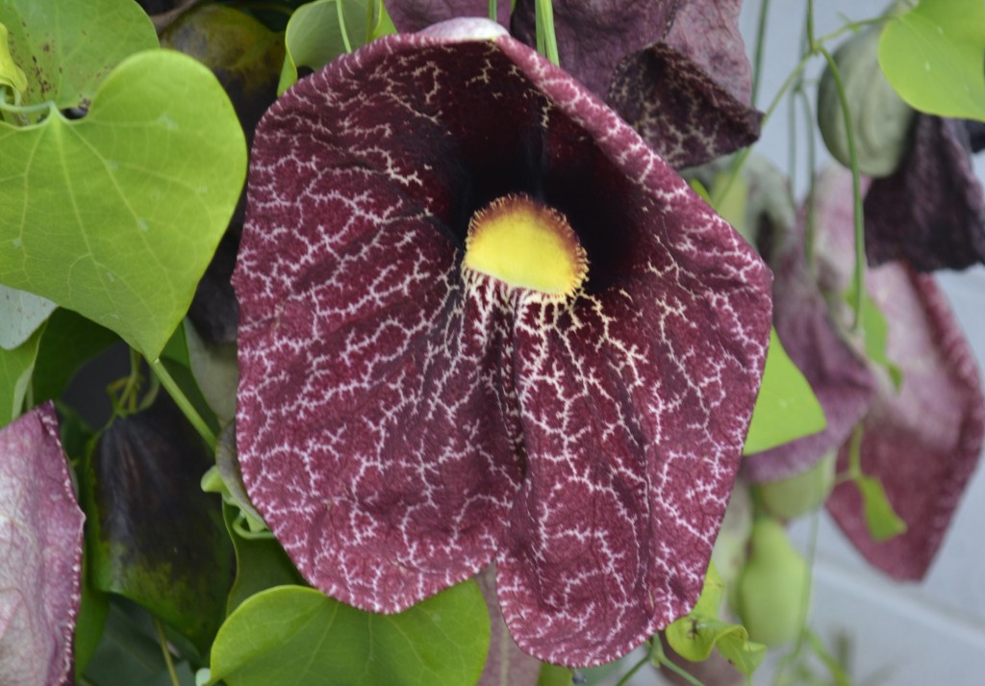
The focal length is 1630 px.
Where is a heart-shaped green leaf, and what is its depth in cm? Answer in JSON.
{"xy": [782, 403], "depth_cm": 53.8}
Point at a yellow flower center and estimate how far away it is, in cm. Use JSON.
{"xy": [526, 246], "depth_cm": 46.8}
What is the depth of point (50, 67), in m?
0.46
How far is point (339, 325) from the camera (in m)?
0.47
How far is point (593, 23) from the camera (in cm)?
49.7
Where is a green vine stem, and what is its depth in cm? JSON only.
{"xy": [855, 193], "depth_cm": 58.6}
